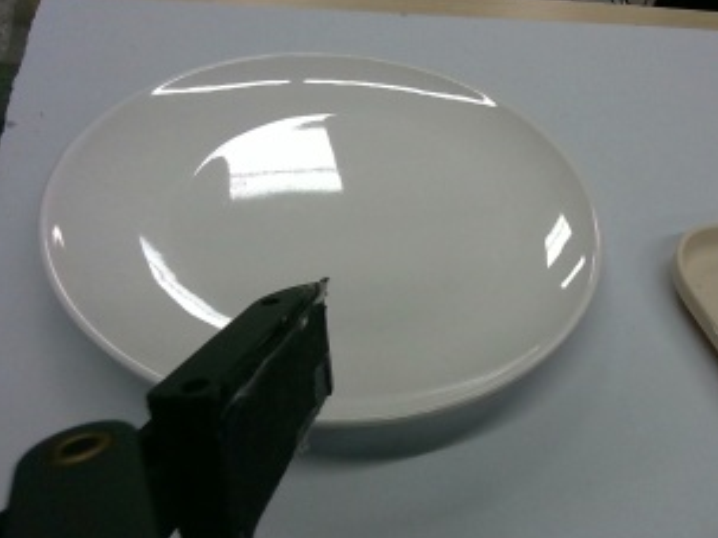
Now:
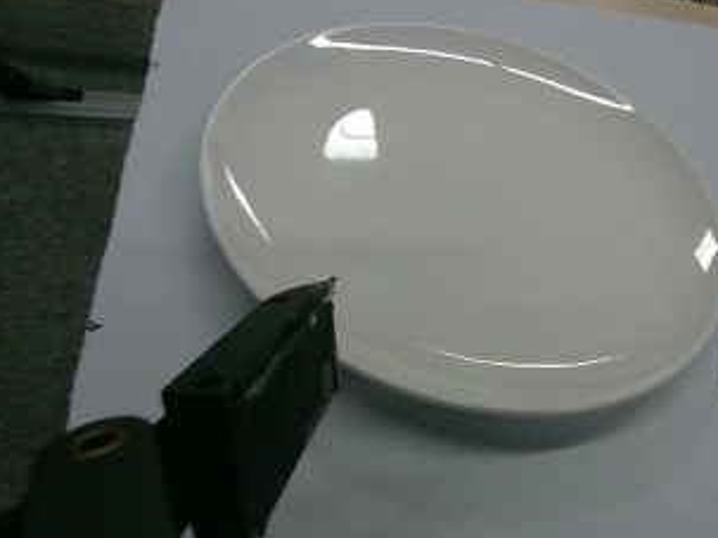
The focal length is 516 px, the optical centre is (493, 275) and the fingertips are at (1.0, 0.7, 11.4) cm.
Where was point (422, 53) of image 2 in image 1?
[287, 83]
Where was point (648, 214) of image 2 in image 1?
[525, 208]
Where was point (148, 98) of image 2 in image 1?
[1, 158]
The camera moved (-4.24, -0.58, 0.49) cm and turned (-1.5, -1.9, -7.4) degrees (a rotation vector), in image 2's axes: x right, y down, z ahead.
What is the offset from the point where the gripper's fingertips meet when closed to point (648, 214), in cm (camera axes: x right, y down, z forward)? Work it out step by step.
Match in image 1: (525, 208)
Lens distortion: small
With the camera's turn undone = (525, 208) rotated by (1.5, 1.9, 7.4) degrees = (552, 200)
Disparity in x = 552 - 648 = -96 px
Pixels from centre = 552 - 493 = 59 px
Depth = (focal length × move right - pixels from centre × move ahead) / disparity = (516 × (-4.24) - 59 × 0.49) / (-96) = (-2187.84 - 28.91) / (-96) = -2216.75 / (-96) = 23.1 cm
Right of the camera = (x - centre x) × depth / focal length = (648 - 493) × 23.1 / 516 = 6.9 cm
Down from the camera = (y - centre y) × depth / focal length = (214 - 275) × 23.1 / 516 = -2.7 cm
Offset = (right, down, depth) - fingertips = (6.9, -2.7, 23.1) - (1.0, 0.7, 11.4) = (5.9, -3.4, 11.7) cm
Would closing now pinch that exact spot? no
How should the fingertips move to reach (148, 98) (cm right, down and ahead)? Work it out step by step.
Match in image 1: (1, 158)
Lens distortion: small
With the camera's turn undone = (1, 158) rotated by (1.5, 1.9, 7.4) degrees = (48, 87)
Disparity in x = 48 - 148 = -100 px
Pixels from centre = 48 - 493 = -445 px
Depth = (focal length × move right - pixels from centre × move ahead) / disparity = (516 × (-4.24) - (-445) × 0.49) / (-100) = (-2187.84 - (-218.05)) / (-100) = -1969.79 / (-100) = 19.7 cm
Right of the camera = (x - centre x) × depth / focal length = (148 - 493) × 19.7 / 516 = -13.2 cm
Down from the camera = (y - centre y) × depth / focal length = (98 - 275) × 19.7 / 516 = -6.8 cm
Offset = (right, down, depth) - fingertips = (-13.2, -6.8, 19.7) - (1.0, 0.7, 11.4) = (-14.2, -7.5, 8.3) cm
Would closing now pinch that exact spot? no
